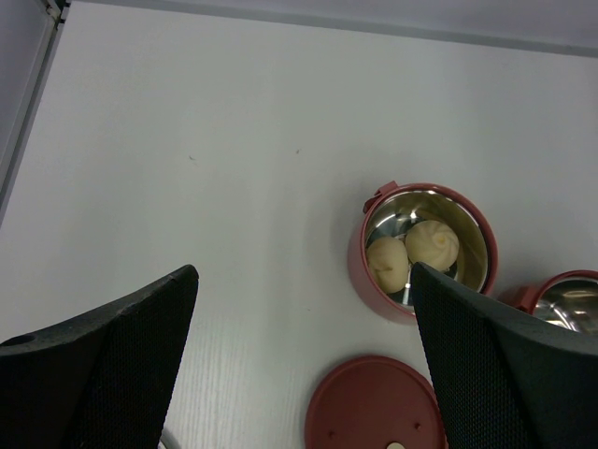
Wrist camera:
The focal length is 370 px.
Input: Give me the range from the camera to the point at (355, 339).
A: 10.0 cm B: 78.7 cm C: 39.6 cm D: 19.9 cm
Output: C
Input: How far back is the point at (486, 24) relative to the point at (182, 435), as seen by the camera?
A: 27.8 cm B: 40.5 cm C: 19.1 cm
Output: C
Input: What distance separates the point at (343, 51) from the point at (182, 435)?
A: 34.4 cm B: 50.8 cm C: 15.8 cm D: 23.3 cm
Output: B
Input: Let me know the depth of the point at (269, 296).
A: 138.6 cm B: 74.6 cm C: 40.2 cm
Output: C
